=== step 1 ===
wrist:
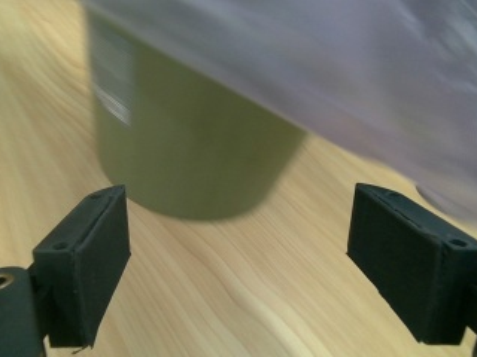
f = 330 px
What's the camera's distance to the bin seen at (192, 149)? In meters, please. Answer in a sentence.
The z-distance from the camera to the bin seen at (192, 149) is 0.192m.
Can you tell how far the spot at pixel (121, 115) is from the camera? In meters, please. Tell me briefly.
The spot at pixel (121, 115) sits 0.193m from the camera.
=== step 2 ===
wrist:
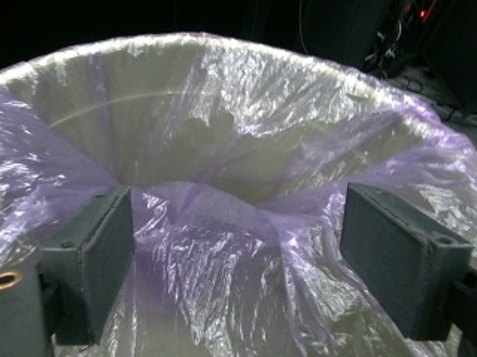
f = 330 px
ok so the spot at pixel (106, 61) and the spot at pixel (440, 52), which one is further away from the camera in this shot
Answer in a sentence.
Of the pair the spot at pixel (106, 61) and the spot at pixel (440, 52), the one farther out is the spot at pixel (440, 52).
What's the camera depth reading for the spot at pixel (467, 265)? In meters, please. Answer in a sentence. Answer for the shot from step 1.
Measured from the camera, the spot at pixel (467, 265) is 0.067m away.
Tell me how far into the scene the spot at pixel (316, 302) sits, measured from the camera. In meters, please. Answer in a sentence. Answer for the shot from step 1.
Judging by eye, the spot at pixel (316, 302) is 0.225m from the camera.
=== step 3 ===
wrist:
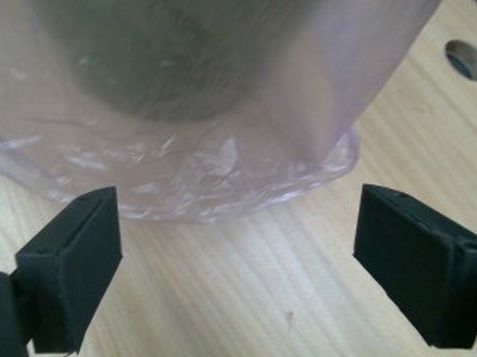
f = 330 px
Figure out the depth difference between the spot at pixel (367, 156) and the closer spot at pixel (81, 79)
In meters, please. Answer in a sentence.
Depth-wise, the spot at pixel (367, 156) exceeds the spot at pixel (81, 79) by 0.048m.
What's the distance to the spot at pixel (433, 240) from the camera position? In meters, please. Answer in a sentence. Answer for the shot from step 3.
Along the camera's viewing axis, the spot at pixel (433, 240) is 0.071m out.
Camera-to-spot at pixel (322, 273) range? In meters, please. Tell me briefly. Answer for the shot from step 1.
The depth of the spot at pixel (322, 273) is 0.247m.
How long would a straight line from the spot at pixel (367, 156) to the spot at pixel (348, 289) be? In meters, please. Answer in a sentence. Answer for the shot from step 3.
The estimated distance from the spot at pixel (348, 289) to the spot at pixel (367, 156) is 0.098m.
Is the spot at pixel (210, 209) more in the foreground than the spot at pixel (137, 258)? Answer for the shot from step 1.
No.
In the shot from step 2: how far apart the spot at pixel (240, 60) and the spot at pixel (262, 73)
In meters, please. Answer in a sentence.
The distance of the spot at pixel (240, 60) from the spot at pixel (262, 73) is about 0.014m.
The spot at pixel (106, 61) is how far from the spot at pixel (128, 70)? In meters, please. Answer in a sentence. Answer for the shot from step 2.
The spot at pixel (106, 61) lies at a distance from the spot at pixel (128, 70) of about 0.012m.
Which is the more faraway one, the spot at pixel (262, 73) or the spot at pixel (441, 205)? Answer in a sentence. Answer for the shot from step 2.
For the spot at pixel (262, 73) versus the spot at pixel (441, 205), the deeper object is the spot at pixel (262, 73).
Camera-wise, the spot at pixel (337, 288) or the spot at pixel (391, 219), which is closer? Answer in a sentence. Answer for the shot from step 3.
Of the spot at pixel (337, 288) and the spot at pixel (391, 219), the camera is closer to the spot at pixel (391, 219).
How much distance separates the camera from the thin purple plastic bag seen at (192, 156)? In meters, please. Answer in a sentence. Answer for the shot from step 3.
The depth of the thin purple plastic bag seen at (192, 156) is 0.201m.
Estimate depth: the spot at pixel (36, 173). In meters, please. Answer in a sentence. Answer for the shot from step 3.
Relative to the camera, the spot at pixel (36, 173) sits at a depth of 0.169m.
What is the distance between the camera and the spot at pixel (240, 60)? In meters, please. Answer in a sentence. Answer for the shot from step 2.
The estimated depth of the spot at pixel (240, 60) from the camera is 0.173m.
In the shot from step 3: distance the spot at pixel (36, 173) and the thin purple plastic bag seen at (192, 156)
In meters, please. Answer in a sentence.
The distance of the spot at pixel (36, 173) from the thin purple plastic bag seen at (192, 156) is about 0.089m.
